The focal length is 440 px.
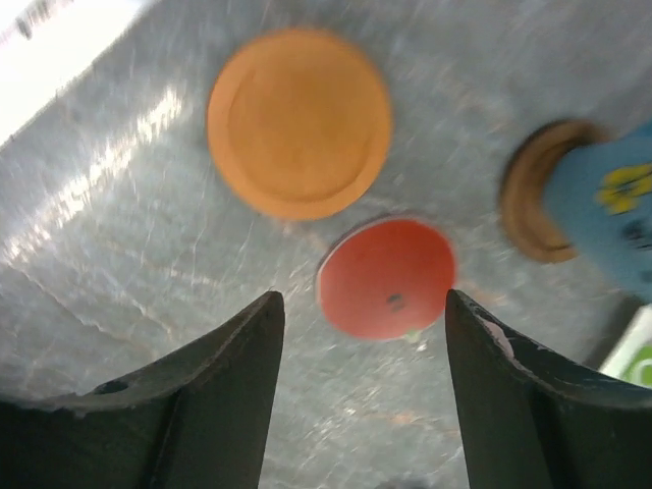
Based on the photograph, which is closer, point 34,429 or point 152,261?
point 34,429

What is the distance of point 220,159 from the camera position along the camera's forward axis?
0.21 m

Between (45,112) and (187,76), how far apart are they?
0.06 metres

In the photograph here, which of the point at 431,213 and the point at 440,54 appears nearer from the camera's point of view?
the point at 440,54

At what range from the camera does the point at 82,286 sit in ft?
0.74

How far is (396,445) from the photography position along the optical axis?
0.995 ft

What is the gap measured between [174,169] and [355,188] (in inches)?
3.46

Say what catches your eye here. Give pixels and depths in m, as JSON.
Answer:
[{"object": "red saucer", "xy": [386, 278], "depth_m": 0.257}]

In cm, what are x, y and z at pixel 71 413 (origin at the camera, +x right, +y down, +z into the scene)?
(-2.5, 1.7, 4.6)

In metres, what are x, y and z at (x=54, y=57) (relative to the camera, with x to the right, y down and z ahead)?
(-0.112, -0.078, 0.194)

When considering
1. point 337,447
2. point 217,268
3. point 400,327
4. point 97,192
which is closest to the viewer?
point 97,192

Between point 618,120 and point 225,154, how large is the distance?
23.3cm

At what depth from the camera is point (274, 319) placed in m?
0.14

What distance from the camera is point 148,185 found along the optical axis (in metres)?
0.22

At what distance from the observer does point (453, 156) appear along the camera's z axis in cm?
24.1

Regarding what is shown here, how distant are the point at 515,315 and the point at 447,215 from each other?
93 millimetres

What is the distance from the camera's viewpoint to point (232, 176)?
0.21 meters

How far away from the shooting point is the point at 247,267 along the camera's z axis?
24.0cm
